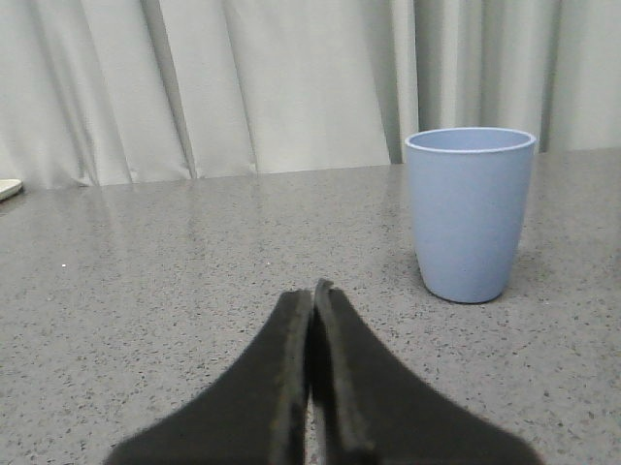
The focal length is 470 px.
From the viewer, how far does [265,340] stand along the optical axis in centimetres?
9.2

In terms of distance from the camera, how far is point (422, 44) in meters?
0.662

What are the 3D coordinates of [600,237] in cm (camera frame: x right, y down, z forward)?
(24.0, 2.2, 39.8)

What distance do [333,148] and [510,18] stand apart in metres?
0.295

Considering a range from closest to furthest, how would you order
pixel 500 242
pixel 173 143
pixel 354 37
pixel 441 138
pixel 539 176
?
pixel 500 242 → pixel 441 138 → pixel 539 176 → pixel 354 37 → pixel 173 143

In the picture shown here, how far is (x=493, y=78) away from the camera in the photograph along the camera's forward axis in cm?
68.6

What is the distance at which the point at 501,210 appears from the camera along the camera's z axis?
282mm

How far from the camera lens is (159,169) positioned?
26.83 inches

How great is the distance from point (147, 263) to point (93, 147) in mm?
339

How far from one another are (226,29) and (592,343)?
54.8 cm

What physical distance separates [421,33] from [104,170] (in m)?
0.486

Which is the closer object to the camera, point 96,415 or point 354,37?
point 96,415

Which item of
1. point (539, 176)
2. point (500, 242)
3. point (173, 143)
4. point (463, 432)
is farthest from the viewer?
point (173, 143)

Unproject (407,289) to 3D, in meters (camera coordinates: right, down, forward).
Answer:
(0.068, 0.056, 0.339)

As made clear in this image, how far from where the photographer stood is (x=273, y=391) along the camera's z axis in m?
0.072

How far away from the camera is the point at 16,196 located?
2.210 feet

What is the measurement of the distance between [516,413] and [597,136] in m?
0.606

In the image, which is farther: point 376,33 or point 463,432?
point 376,33

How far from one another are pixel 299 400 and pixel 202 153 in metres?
0.621

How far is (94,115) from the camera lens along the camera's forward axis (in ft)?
2.163

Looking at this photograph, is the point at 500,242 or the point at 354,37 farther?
the point at 354,37

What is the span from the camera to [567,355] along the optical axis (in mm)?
259

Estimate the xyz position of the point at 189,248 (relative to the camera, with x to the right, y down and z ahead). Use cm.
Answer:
(-11.2, 3.5, 44.0)
